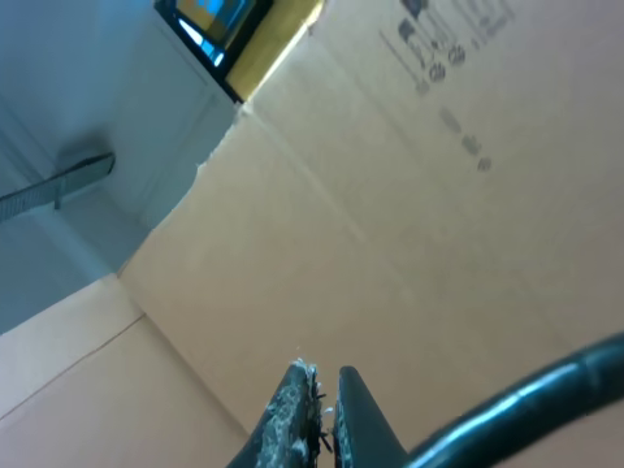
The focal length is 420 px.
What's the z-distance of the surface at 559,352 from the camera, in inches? 18.5 in
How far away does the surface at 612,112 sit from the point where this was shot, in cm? 34.6 cm
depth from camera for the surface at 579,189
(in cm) 38.7 cm
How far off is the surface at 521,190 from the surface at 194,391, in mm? 964 mm
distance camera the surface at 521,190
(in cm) 41.9 cm
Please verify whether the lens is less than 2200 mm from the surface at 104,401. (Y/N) Y
